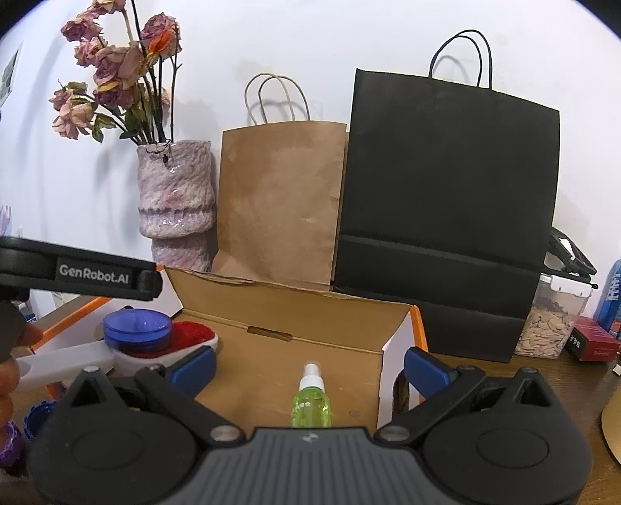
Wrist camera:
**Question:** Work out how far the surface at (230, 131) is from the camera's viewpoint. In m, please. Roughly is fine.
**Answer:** 0.40 m

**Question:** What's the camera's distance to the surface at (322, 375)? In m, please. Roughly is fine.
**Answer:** 0.29 m

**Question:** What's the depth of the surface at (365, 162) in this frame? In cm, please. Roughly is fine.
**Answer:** 29 cm

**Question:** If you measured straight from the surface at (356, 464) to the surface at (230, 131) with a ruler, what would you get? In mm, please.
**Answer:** 460 mm

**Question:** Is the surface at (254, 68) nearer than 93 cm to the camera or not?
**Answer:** Yes

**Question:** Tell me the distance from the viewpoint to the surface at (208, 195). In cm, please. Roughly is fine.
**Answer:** 42 cm

